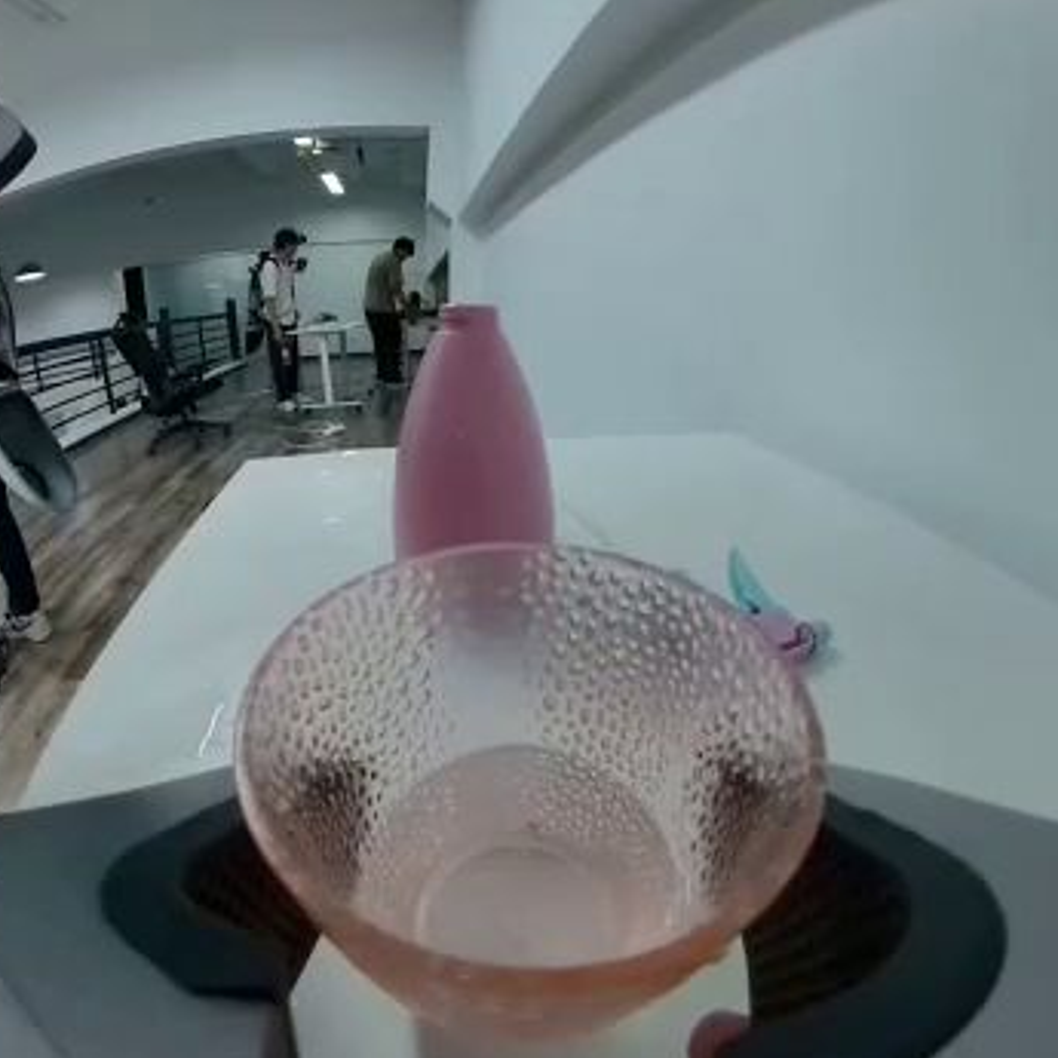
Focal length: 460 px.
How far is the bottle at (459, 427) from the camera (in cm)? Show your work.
Physical size ≈ 6.1 cm
Endpoints: (402, 434), (536, 419)
Size in the image = √((536 - 402)² + (434 - 419)²) = 135 px
Depth = focal length · physical size / size in the image = 460 · 6.1 / 135 = 20.8 cm
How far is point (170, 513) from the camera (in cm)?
209.5
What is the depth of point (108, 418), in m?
3.438
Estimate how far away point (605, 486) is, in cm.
41.6
